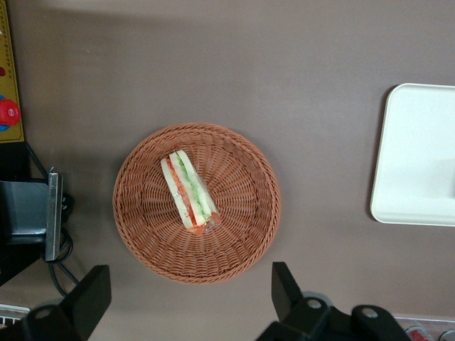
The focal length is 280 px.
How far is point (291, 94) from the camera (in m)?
0.503
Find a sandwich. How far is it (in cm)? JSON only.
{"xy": [189, 189], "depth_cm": 43.6}
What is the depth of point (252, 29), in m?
0.482
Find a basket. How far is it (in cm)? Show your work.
Pixel: (242, 213)
Endpoints: (113, 203), (280, 203)
Size in pixels = 280 - 113 = 167 px
Real size ≈ 29.1 cm
Distance from the camera = focal length * real size / size in pixels = 280 * 29.1 / 167 = 48.8 cm
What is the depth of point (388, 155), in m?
0.525
